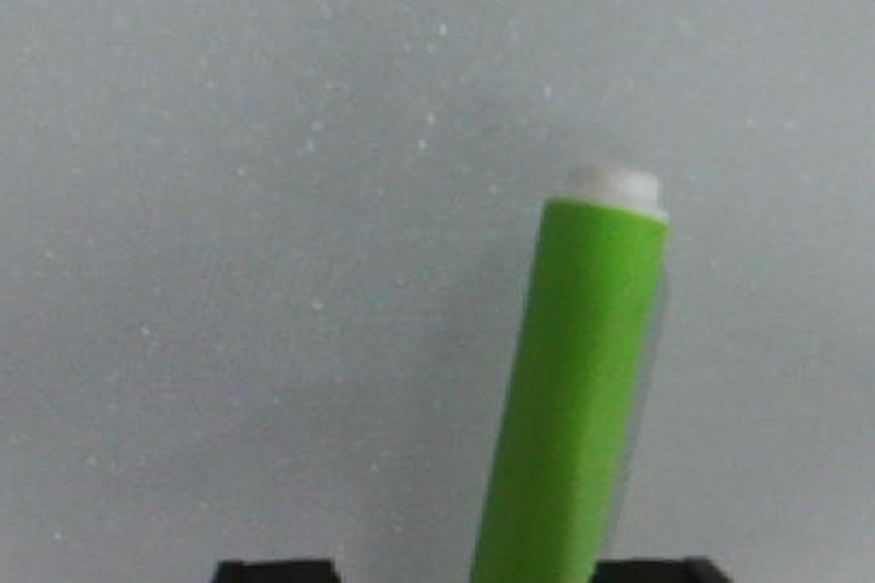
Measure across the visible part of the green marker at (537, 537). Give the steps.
Actual size ~ 1.5 cm
Edges: (483, 526), (600, 550)
Apparent size = sqrt((600 - 483)**2 + (550 - 526)**2) = 119 px
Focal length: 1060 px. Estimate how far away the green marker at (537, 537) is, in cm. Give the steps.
Distance = focal length * actual size / apparent size = 1060 * 1.5 / 119 = 13.4 cm
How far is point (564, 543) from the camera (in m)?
0.128
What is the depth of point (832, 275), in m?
0.141
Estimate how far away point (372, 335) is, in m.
0.144
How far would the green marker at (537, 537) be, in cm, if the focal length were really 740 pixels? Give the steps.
Distance = focal length * actual size / apparent size = 740 * 1.5 / 119 = 9.3 cm
